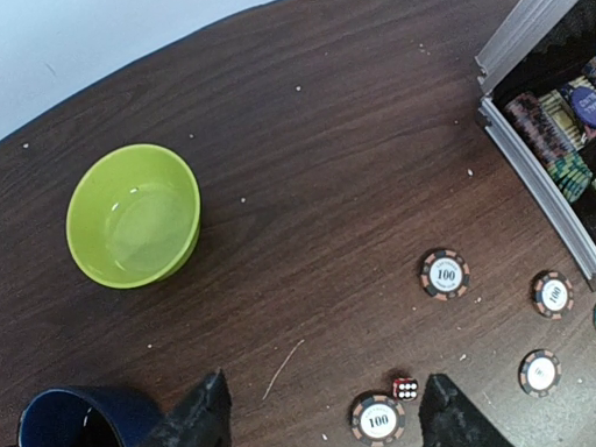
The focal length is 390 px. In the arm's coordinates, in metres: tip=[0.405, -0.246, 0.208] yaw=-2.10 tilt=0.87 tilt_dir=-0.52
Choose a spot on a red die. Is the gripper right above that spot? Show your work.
Red die: pixel (405, 387)
Going straight down, the gripper lands at: (326, 376)
Offset right in the image ≈ 0.059 m
Offset up in the image ≈ -0.010 m
Image right, in the arm's axes = (cos(yaw), sin(yaw)) = (cos(-2.10), sin(-2.10)) = (-0.505, -0.863)
Image up, in the arm's axes = (-sin(yaw), cos(yaw)) = (0.863, -0.505)
Move = offset right × image right + offset up × image up = 0.059 × (-0.505, -0.863) + (-0.010) × (0.863, -0.505) = (-0.038, -0.046) m
Goal = tip + move = (0.405, -0.246) + (-0.038, -0.046) = (0.367, -0.292) m
Length of the move = √((-0.038)² + (-0.046)²) = 0.060 m
Lined up (within 0.02 m)? 0.060 ≥ 0.02, so no
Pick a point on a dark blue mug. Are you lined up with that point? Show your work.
Dark blue mug: pixel (73, 421)
Going straight down, the gripper lands at: (326, 376)
Offset right in the image ≈ -0.190 m
Offset up in the image ≈ -0.057 m
Image right, in the arm's axes = (cos(yaw), sin(yaw)) = (cos(-2.10), sin(-2.10)) = (-0.505, -0.863)
Image up, in the arm's axes = (-sin(yaw), cos(yaw)) = (0.863, -0.505)
Move = offset right × image right + offset up × image up = -0.190 × (-0.505, -0.863) + (-0.057) × (0.863, -0.505) = (0.047, 0.193) m
Goal = tip + move = (0.405, -0.246) + (0.047, 0.193) = (0.452, -0.053) m
Length of the move = √(0.047² + 0.193²) = 0.199 m
Lined up (within 0.02 m)? 0.199 ≥ 0.02, so no
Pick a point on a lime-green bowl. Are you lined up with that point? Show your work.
Lime-green bowl: pixel (133, 210)
Going straight down, the gripper lands at: (326, 376)
Offset right in the image ≈ -0.165 m
Offset up in the image ≈ 0.124 m
Image right, in the arm's axes = (cos(yaw), sin(yaw)) = (cos(-2.10), sin(-2.10)) = (-0.505, -0.863)
Image up, in the arm's axes = (-sin(yaw), cos(yaw)) = (0.863, -0.505)
Move = offset right × image right + offset up × image up = -0.165 × (-0.505, -0.863) + 0.124 × (0.863, -0.505) = (0.190, 0.080) m
Goal = tip + move = (0.405, -0.246) + (0.190, 0.080) = (0.595, -0.166) m
Length of the move = √(0.190² + 0.080²) = 0.206 m
Lined up (within 0.02 m)? 0.206 ≥ 0.02, so no
